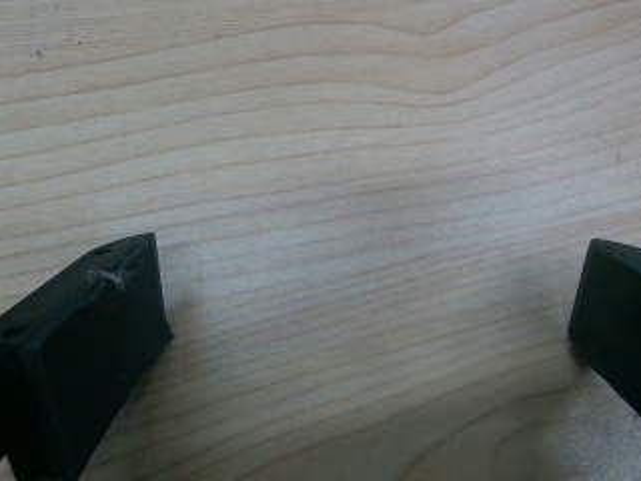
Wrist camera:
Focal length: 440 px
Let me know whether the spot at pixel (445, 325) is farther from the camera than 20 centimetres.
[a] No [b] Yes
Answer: [a]
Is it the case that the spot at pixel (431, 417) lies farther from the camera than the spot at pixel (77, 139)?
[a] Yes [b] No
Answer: [b]
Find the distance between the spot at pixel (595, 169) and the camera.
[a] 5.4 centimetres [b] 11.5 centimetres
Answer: [b]
